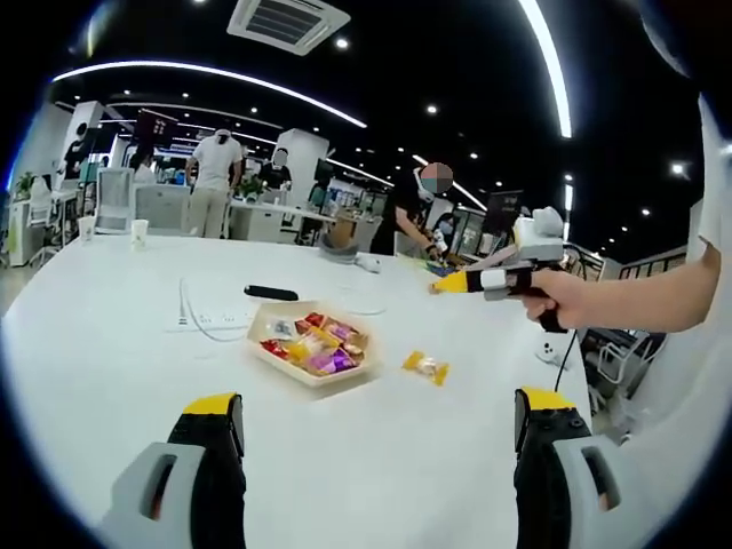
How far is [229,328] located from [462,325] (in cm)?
59.0

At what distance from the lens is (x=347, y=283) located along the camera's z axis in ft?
2.388

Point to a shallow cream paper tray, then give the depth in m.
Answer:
[311, 342], 0.327 m

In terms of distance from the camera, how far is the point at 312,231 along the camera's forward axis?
405.2cm

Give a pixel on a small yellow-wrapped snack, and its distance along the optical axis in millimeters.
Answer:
[424, 367], 379 millimeters

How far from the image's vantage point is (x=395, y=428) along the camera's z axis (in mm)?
251

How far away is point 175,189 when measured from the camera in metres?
1.034

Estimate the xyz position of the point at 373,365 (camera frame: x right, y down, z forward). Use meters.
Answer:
(-0.001, 0.132, 0.367)

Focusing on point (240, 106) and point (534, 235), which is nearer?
point (534, 235)

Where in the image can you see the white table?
(103, 343)

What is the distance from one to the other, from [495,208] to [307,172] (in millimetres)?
4659

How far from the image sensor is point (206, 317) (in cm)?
33.1

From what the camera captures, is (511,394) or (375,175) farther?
(375,175)

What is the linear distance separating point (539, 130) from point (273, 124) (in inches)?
206.65

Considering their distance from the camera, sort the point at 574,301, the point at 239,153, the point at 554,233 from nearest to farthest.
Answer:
the point at 574,301 < the point at 554,233 < the point at 239,153

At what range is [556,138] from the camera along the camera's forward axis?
2.307m

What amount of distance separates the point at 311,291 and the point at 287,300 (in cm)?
10.8

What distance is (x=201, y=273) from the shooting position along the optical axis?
1.543ft

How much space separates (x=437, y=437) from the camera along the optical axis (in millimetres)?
246

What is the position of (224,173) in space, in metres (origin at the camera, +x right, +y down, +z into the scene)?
(-1.360, -0.989, 1.734)
